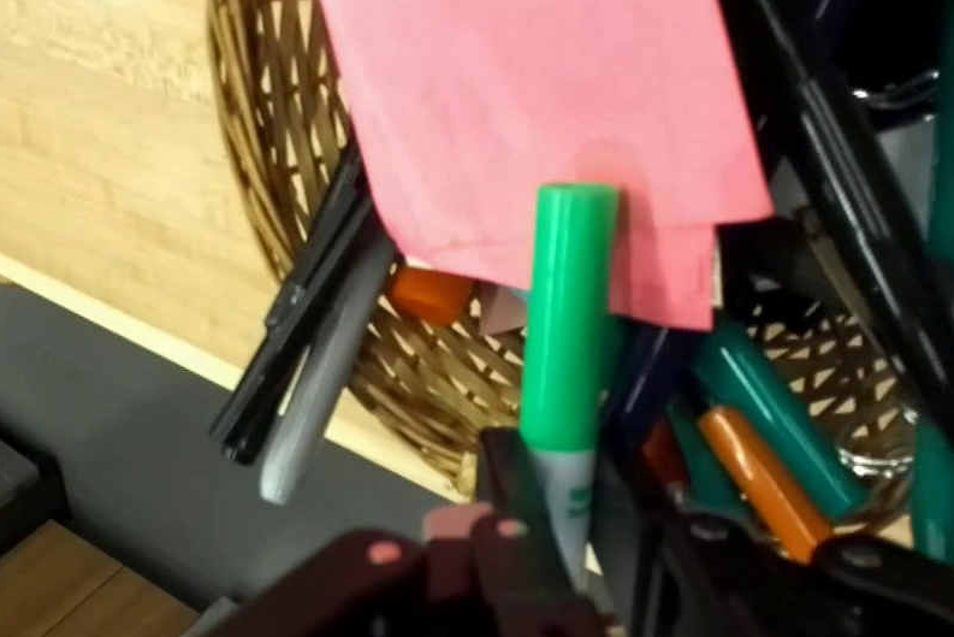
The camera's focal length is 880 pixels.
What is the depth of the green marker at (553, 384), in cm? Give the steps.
Real size ≈ 1.4 cm
Edges: (522, 382), (608, 388)
Size in the image = √((608 - 522)² + (388 - 382)²) = 86 px
Distance from the camera = focal length · real size / size in the image = 880 · 1.4 / 86 = 14.3 cm
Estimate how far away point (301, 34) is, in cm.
19.6
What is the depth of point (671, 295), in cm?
14.2
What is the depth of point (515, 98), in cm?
14.5
